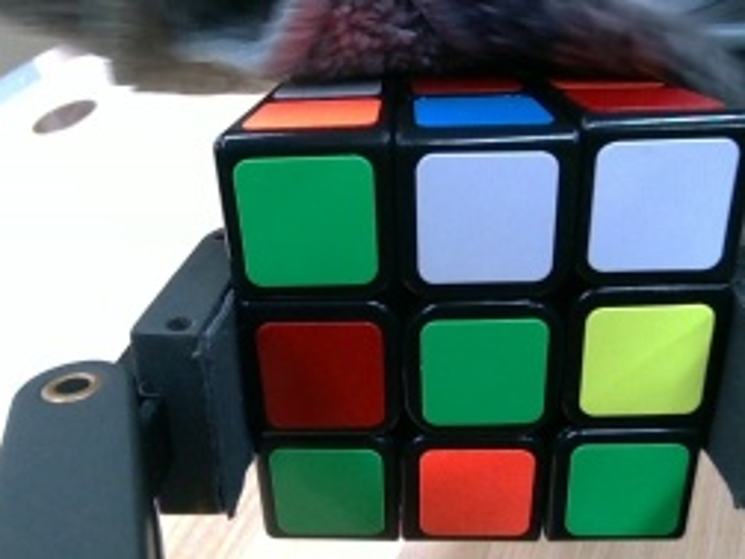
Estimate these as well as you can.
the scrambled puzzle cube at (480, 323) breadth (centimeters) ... 6.1
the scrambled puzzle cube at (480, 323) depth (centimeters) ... 8.1
